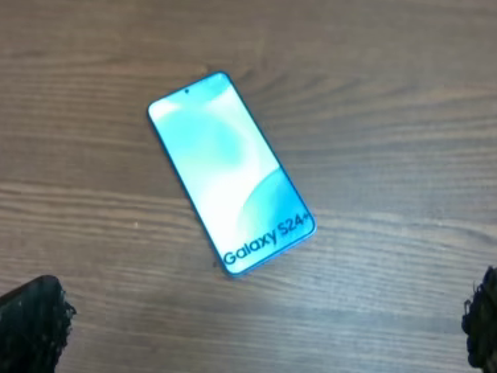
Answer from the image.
Prompt: gripper pushed 40 cm where it points... still short of the phone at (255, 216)?
1) No 2) Yes
Response: 1

Prompt: Left or right: where is the phone relative to the jaws?
1) right 2) left
Response: 2

